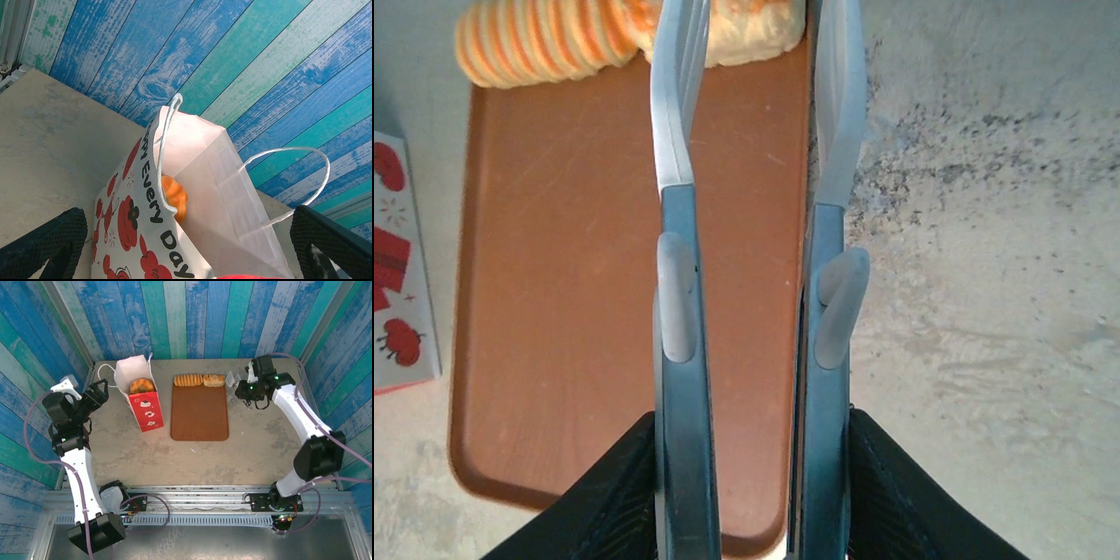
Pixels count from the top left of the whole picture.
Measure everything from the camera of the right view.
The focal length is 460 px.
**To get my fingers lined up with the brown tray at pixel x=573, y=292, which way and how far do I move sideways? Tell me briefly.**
It's 13.0 centimetres to the left.

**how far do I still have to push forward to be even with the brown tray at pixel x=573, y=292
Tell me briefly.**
21.4 centimetres in the pointing direction.

